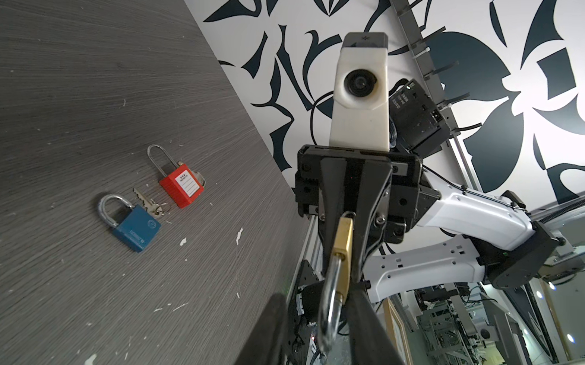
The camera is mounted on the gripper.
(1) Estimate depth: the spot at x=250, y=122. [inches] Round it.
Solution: 26
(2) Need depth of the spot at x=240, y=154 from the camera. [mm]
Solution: 556
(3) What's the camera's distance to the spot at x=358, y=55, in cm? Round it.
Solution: 15
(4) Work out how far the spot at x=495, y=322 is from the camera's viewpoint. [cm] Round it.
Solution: 67
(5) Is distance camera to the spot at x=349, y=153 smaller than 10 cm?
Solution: nope
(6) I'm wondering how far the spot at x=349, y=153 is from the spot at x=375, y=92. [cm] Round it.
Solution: 5
